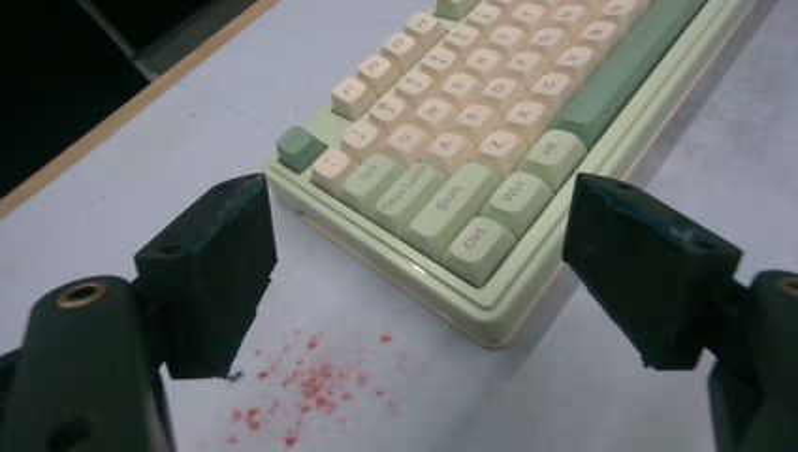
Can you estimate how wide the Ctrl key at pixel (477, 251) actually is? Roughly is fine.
0.02 metres.
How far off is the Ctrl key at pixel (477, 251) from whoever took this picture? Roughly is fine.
0.14 metres.
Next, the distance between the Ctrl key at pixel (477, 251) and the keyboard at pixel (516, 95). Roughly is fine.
0.08 metres.
